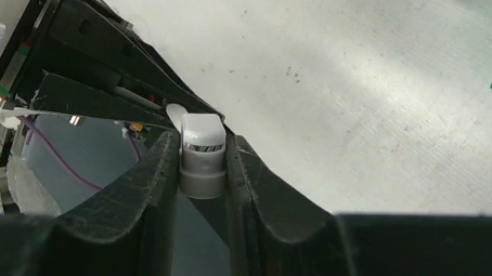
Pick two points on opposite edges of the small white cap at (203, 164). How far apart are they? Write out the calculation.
Real size ≈ 2.7 cm
Edge pixels: (194, 113), (210, 198)
Size in pixels = √((210 − 194)² + (198 − 113)²) = 86 px
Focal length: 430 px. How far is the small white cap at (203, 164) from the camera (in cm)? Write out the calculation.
Distance = focal length × real size ÷ size in pixels = 430 × 2.7 ÷ 86 = 13.5 cm
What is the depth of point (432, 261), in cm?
3.1
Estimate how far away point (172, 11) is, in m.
0.636
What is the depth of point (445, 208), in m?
0.398
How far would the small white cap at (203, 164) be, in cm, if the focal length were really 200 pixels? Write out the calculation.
Distance = focal length × real size ÷ size in pixels = 200 × 2.7 ÷ 86 = 6.3 cm
